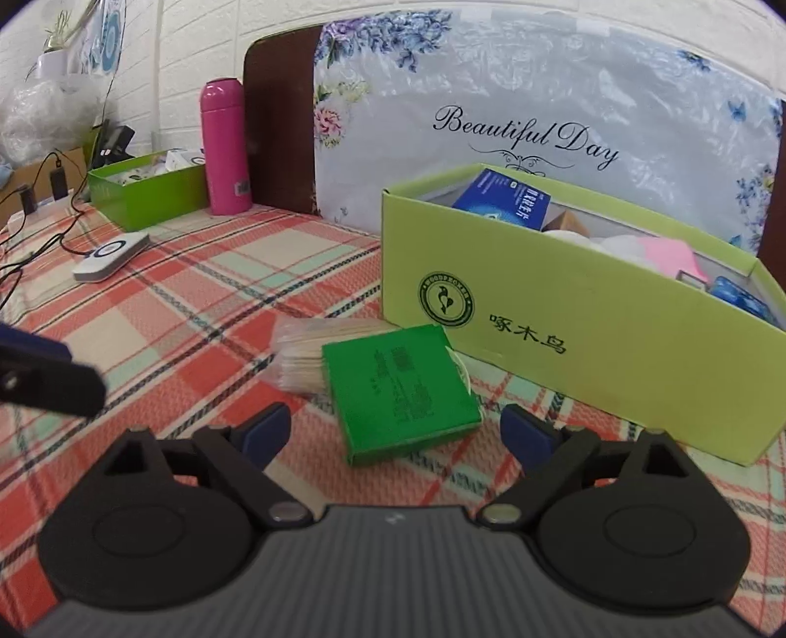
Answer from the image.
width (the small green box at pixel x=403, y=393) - 62 mm
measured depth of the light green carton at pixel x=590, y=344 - 167 mm
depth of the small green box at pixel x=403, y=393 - 162 mm
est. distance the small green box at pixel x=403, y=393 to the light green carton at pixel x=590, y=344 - 98 mm
